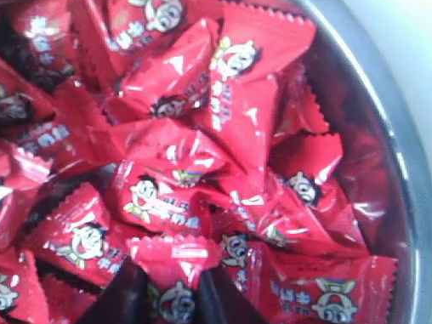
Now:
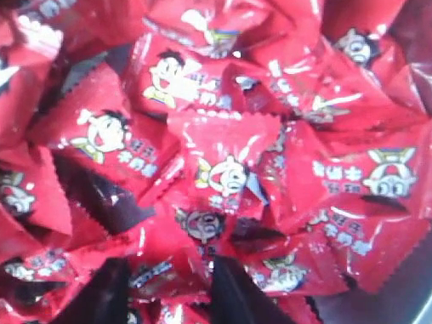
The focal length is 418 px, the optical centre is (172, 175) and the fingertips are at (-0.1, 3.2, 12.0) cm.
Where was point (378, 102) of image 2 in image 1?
[320, 238]
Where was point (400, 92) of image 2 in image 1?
[343, 227]
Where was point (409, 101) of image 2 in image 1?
[351, 236]
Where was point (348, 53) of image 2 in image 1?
[297, 191]
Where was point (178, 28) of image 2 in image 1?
[151, 166]
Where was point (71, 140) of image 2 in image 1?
[57, 248]
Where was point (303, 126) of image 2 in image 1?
[261, 247]
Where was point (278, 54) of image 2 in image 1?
[237, 187]
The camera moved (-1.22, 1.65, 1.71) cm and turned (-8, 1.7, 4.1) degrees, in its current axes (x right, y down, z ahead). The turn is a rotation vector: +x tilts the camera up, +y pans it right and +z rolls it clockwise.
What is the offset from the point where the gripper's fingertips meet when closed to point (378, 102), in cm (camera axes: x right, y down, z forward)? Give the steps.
In image 1: (320, 238)
Lens distortion: small
Without the rotation = (320, 238) rotated by (8, -1.7, -4.1) degrees = (307, 169)
Shift in x = 307 − 378 = -71 px
Pixels from centre = 307 − 172 = 135 px
Depth = (focal length × move right − pixels from centre × move ahead) ÷ shift = (418 × (-1.22) − 135 × 1.71) ÷ (-71) = (-509.96 − 230.85) ÷ (-71) = -740.81 ÷ (-71) = 10.4 cm
Right of the camera = (x − centre x) × depth ÷ focal length = (378 − 172) × 10.4 ÷ 418 = 5.1 cm
Down from the camera = (y − centre y) × depth ÷ focal length = (102 − 175) × 10.4 ÷ 418 = -1.8 cm
Offset = (right, down, depth) − fingertips = (5.1, -1.8, 10.4) − (-0.1, 3.2, 12.0) = (5.2, -5.0, -1.6) cm
Between the fingers? no
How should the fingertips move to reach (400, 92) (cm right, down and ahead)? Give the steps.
In image 1: (343, 227)
Lens distortion: small
Without the rotation = (343, 227) rotated by (8, -1.7, -4.1) degrees = (329, 156)
Shift in x = 329 − 400 = -71 px
Pixels from centre = 329 − 172 = 157 px
Depth = (focal length × move right − pixels from centre × move ahead) ÷ shift = (418 × (-1.22) − 157 × 1.71) ÷ (-71) = (-509.96 − 268.47) ÷ (-71) = -778.43 ÷ (-71) = 11.0 cm
Right of the camera = (x − centre x) × depth ÷ focal length = (400 − 172) × 11.0 ÷ 418 = 6.0 cm
Down from the camera = (y − centre y) × depth ÷ focal length = (92 − 175) × 11.0 ÷ 418 = -2.2 cm
Offset = (right, down, depth) − fingertips = (6.0, -2.2, 11.0) − (-0.1, 3.2, 12.0) = (6.1, -5.4, -1.0) cm
Between the fingers? no
